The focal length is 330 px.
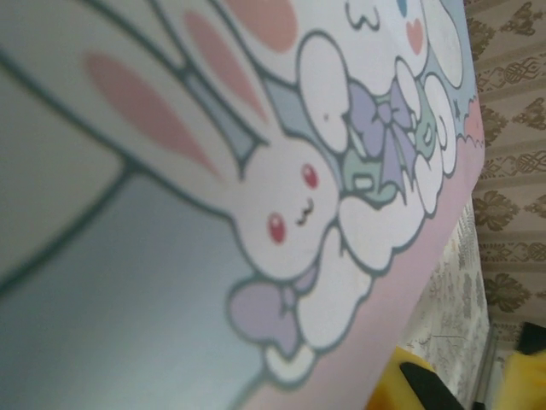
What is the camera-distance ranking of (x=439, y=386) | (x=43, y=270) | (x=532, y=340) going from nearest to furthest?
1. (x=43, y=270)
2. (x=439, y=386)
3. (x=532, y=340)

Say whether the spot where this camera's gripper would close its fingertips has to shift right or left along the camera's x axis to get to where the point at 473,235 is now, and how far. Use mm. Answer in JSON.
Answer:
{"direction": "right", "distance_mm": 295}

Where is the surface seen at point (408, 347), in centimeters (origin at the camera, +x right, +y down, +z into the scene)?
(10.0, 10.7, 24.9)

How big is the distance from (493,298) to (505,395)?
21.02 inches

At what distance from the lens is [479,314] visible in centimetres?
48.3

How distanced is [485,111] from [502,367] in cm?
43.5

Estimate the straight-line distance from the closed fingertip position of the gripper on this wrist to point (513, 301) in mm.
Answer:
611

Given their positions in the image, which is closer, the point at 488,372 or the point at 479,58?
the point at 488,372

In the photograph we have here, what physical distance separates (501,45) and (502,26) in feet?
0.093

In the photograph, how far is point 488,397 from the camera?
460 mm

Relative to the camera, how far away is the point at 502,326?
55.9cm

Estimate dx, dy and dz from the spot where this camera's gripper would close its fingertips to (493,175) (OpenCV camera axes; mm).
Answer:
(356, -84, 448)

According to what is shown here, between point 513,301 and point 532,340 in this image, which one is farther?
point 513,301

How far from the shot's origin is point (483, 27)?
20.62 inches

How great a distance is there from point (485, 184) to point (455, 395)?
1.159 ft

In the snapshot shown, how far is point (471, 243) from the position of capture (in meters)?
0.480

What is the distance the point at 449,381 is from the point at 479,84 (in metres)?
0.455

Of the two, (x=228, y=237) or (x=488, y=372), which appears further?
(x=488, y=372)

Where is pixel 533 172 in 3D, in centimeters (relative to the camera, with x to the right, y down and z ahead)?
(39.9, -5.0, 50.9)

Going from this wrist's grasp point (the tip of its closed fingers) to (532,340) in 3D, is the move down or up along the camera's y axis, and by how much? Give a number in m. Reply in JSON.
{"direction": "down", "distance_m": 0.035}

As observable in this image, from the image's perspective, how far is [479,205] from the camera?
1.837 ft

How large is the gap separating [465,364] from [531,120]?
0.376 m

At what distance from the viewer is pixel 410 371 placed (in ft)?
0.201

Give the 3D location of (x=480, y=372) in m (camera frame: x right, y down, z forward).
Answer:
(0.278, 0.227, 0.447)

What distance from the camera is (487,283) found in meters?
0.566

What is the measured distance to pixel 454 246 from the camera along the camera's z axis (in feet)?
1.306

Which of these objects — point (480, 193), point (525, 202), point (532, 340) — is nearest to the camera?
point (532, 340)
